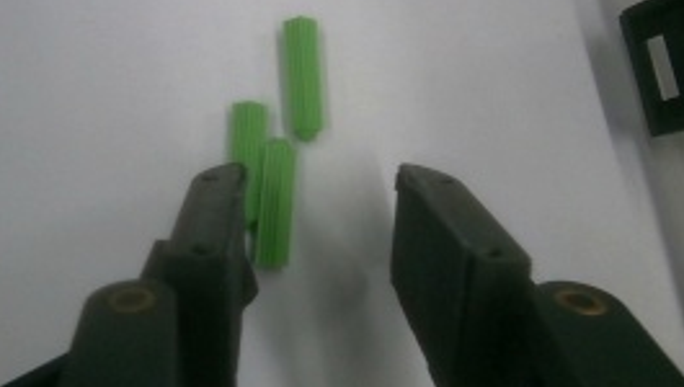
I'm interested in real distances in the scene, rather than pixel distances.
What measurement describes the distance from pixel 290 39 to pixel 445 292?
63 mm

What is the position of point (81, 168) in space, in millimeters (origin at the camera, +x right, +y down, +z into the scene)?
(-54, -5, 111)

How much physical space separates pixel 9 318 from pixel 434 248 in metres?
0.086

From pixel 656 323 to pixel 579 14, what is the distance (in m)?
0.067

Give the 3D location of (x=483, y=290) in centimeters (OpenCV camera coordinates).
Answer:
(1.7, 1.2, 7.1)

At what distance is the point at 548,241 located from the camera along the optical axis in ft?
0.402

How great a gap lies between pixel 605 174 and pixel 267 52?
0.076 meters

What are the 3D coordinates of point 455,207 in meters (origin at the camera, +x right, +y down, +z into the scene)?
(0.015, 0.002, 0.081)

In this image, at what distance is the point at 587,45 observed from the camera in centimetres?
12.7

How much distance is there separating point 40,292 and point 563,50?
0.121 meters

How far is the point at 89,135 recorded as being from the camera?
0.365 feet

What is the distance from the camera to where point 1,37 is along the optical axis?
0.362 feet

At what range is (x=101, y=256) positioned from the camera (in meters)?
0.110

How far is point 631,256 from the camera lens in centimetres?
12.5

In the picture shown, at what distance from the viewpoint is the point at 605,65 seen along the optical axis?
5.01 inches

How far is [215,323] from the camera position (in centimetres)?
7.0

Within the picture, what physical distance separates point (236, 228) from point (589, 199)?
81 millimetres

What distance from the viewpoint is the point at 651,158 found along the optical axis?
0.127m
